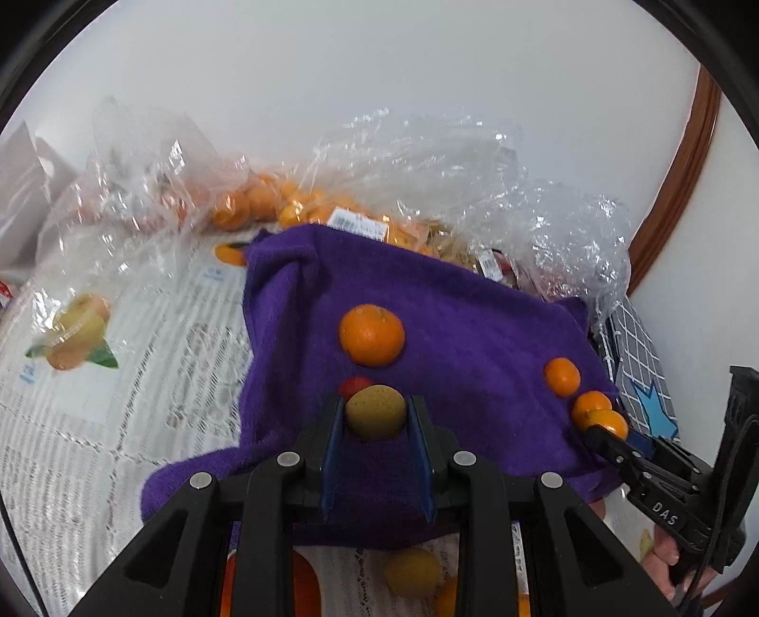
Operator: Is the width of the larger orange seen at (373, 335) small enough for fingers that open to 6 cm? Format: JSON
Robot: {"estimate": true}
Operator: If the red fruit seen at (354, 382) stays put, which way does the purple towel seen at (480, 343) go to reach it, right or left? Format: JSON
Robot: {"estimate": "left"}
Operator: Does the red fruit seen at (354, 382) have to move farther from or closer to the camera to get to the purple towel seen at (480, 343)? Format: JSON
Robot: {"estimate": "farther"}
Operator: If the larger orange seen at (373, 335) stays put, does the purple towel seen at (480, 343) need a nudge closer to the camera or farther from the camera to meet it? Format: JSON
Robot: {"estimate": "closer"}
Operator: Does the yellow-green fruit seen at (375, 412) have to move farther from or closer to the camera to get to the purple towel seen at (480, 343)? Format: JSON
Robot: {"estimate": "farther"}
